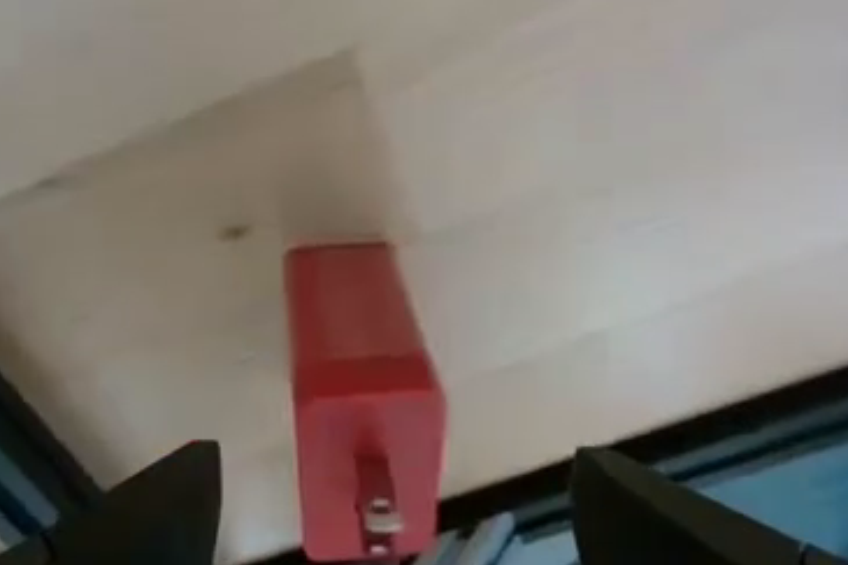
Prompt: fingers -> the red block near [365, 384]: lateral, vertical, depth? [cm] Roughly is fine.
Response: left by 0 / up by 0 / forward by 3

